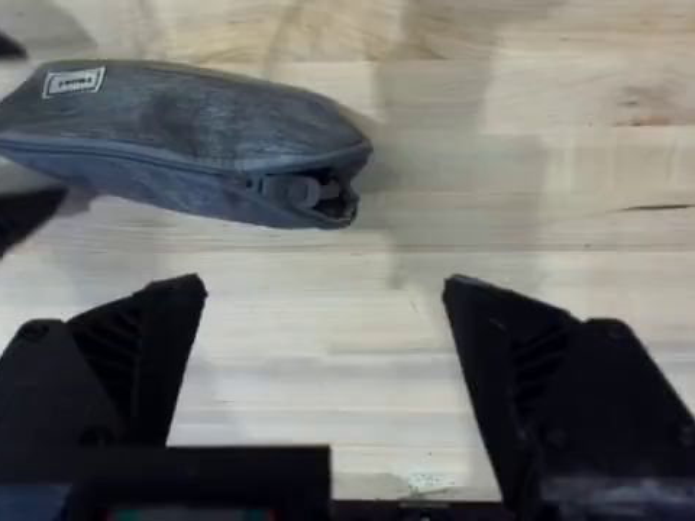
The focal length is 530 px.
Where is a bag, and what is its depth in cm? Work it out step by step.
Location: (201, 142)
Endpoints: (1, 102), (356, 173)
Apparent size = √((356 − 1)² + (173 − 102)²) = 362 px
True size ≈ 22.0 cm
Distance = focal length × true size ÷ apparent size = 530 × 22.0 ÷ 362 = 32.2 cm
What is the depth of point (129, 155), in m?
0.297
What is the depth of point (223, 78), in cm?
32.9
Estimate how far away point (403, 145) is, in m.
0.371
